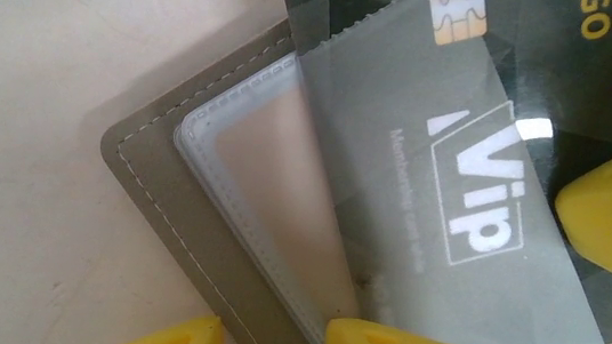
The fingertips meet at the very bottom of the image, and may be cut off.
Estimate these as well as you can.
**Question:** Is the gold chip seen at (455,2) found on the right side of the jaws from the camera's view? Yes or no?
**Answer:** Yes

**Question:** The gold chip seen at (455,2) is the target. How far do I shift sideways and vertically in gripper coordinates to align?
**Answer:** Right: 27 mm, up: 65 mm

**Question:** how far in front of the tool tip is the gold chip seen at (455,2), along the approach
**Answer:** 6 mm

